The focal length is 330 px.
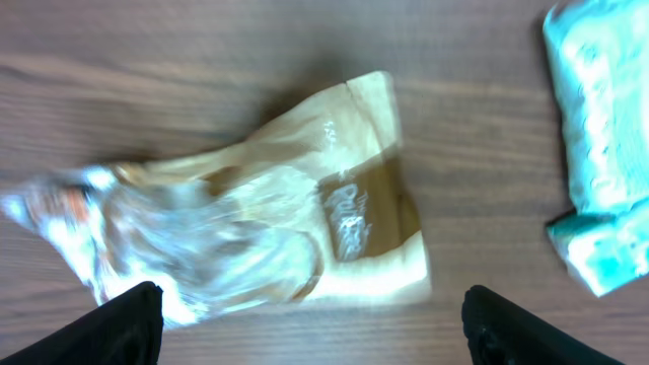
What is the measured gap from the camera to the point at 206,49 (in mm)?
190

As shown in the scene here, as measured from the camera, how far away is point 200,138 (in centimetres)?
20.9

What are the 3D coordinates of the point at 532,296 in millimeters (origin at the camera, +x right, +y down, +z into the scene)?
(165, 90, 255)

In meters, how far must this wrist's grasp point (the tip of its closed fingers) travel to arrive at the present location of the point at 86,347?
0.06

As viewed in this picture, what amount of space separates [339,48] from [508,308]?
159 mm

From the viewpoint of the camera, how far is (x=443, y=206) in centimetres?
22.6

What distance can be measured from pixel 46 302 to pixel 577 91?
1.303 feet

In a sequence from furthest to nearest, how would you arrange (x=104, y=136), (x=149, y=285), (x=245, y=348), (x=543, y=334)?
(x=245, y=348) → (x=104, y=136) → (x=149, y=285) → (x=543, y=334)

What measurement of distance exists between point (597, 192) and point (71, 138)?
32.9 centimetres

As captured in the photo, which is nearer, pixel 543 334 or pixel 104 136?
pixel 543 334

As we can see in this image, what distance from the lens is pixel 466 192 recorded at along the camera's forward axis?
0.22m

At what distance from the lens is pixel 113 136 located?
0.21 m

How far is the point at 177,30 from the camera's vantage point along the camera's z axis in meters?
0.19

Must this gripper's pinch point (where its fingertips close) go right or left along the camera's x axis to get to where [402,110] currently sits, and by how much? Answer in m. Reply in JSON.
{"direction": "right", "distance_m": 0.050}

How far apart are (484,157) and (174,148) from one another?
0.658ft

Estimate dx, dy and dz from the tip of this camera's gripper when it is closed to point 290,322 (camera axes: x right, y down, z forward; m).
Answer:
(-0.025, 0.080, 0.170)

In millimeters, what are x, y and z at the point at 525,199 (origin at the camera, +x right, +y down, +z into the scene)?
(140, 12, 224)

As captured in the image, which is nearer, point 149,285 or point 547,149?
point 149,285

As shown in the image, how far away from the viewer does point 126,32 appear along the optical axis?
186 millimetres

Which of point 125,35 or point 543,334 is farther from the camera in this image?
point 125,35

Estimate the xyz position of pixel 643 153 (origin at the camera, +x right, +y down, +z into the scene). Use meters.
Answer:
(0.182, -0.016, 0.184)

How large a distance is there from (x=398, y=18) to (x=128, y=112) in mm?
171

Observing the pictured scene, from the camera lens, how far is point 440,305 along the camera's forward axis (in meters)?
0.26

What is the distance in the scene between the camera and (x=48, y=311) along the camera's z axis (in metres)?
0.26

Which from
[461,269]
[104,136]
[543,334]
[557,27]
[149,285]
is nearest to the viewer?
[543,334]

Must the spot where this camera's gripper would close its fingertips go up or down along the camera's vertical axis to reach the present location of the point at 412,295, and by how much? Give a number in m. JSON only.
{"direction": "down", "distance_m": 0.054}

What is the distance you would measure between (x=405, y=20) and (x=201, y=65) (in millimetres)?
120
